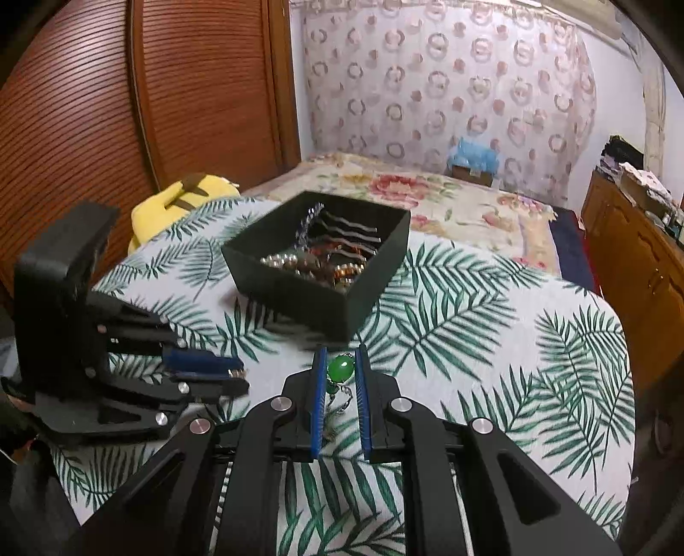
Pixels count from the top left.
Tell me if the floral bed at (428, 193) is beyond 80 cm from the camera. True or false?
true
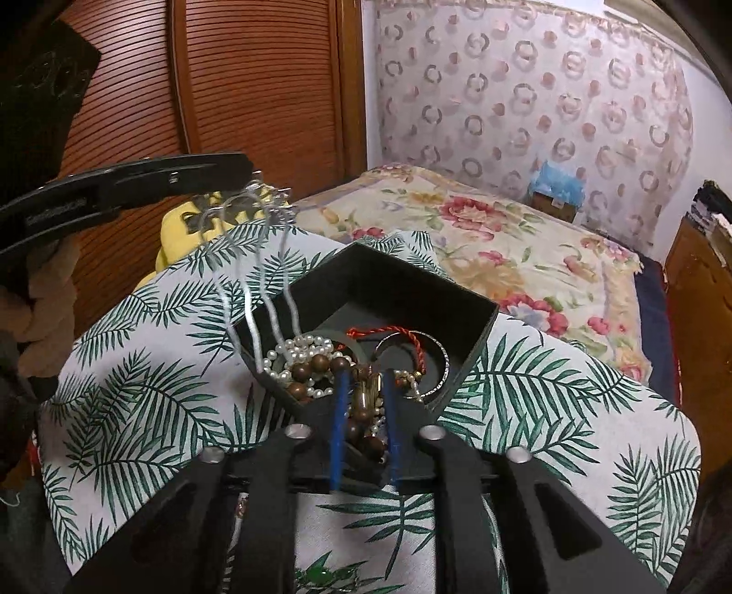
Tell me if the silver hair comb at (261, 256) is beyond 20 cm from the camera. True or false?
true
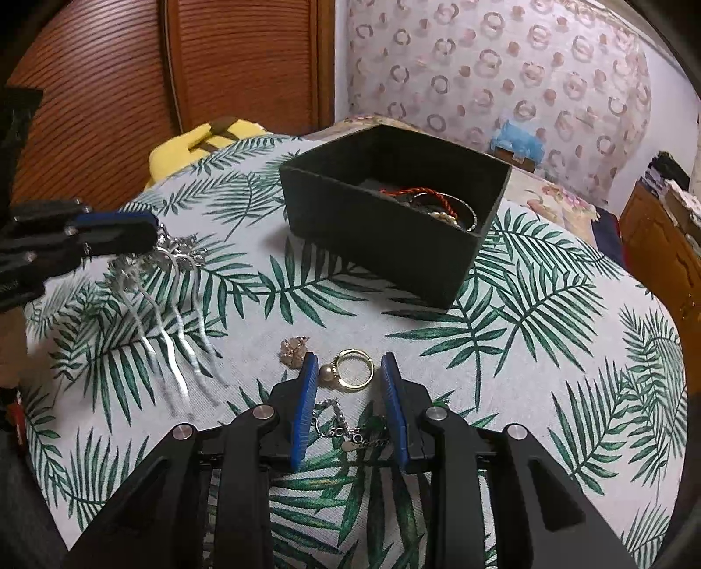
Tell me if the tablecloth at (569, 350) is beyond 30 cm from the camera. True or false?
false
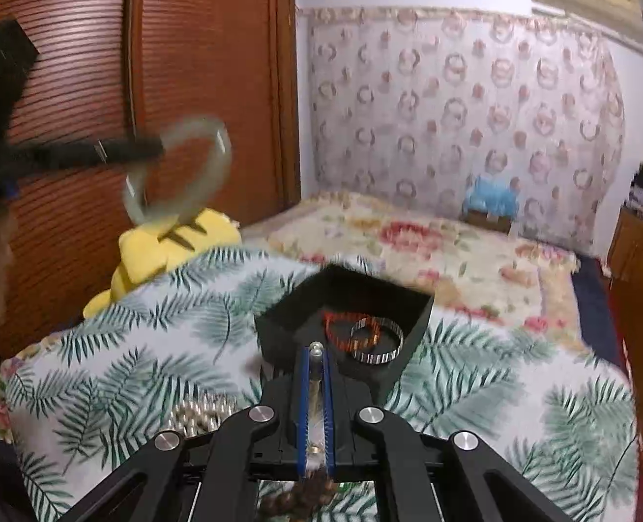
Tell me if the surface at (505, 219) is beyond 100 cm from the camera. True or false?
true
